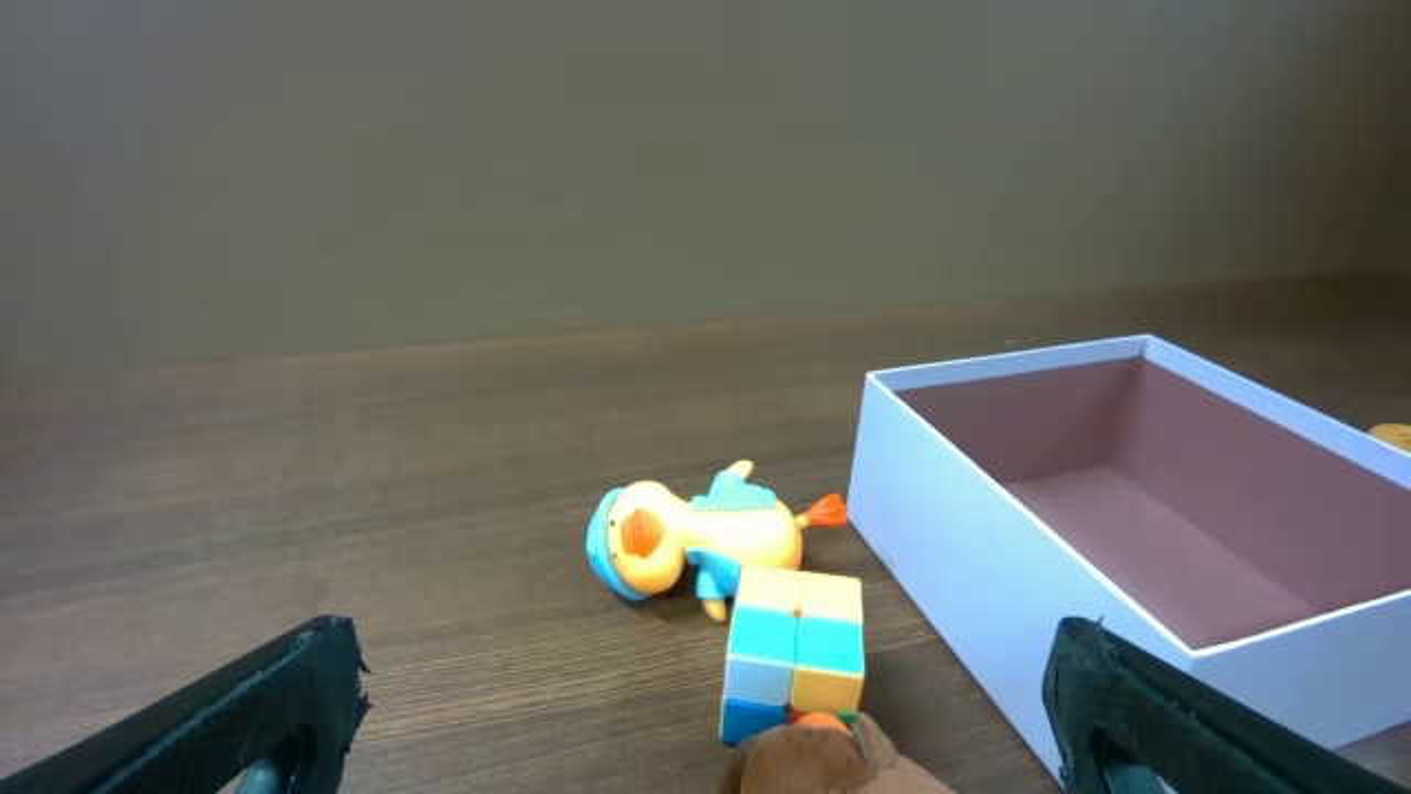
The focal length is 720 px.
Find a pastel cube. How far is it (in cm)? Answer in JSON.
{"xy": [830, 594], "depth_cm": 28.4}
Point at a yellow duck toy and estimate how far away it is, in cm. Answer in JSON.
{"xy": [728, 530], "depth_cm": 32.6}
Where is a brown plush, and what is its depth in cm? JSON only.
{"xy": [801, 759], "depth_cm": 20.7}
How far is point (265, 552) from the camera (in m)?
0.368
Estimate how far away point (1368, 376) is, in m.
0.590
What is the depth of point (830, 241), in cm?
64.8
